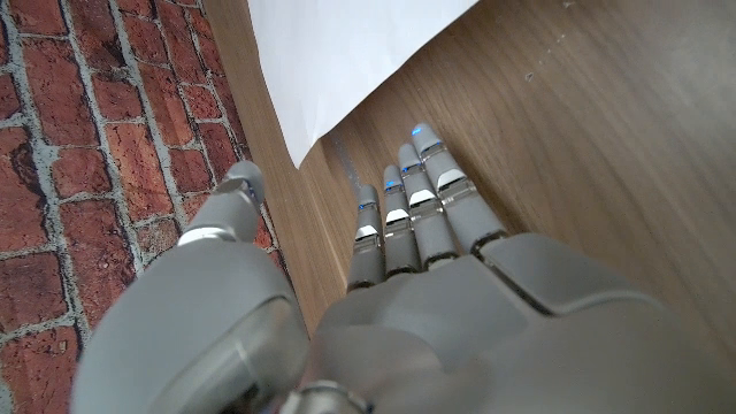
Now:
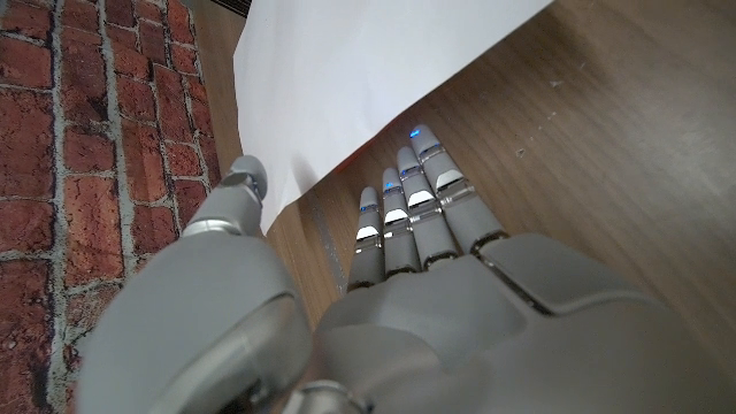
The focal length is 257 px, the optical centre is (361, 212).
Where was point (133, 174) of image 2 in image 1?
[161, 119]
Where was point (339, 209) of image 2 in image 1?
[360, 141]
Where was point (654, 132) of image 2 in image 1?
[649, 51]
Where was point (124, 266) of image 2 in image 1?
[173, 203]
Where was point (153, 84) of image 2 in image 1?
[158, 21]
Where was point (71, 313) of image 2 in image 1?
[142, 241]
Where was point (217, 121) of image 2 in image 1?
[228, 59]
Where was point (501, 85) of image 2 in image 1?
[517, 8]
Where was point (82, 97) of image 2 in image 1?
[96, 41]
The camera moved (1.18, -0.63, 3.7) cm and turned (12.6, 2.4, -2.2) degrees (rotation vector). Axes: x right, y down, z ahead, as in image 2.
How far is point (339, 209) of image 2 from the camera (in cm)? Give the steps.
In image 1: (360, 141)
Lens distortion: small
With the camera's turn undone = (360, 141) rotated by (-12.6, -2.4, 2.2) degrees = (351, 199)
Parallax in x = 351 - 339 = 12 px
Pixels from centre = 351 - 361 = -10 px
Depth = (focal length · move right - pixels from centre · move ahead) / parallax = (257 · 1.18 - (-10) · 3.7) / 12 = (303.26 - (-37)) / 12 = 340.26 / 12 = 28.4 cm
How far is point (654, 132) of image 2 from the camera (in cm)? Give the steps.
In image 1: (649, 51)
Lens distortion: small, but non-square pixels can throw off triangulation
Estimated depth ≈ 12.6 cm
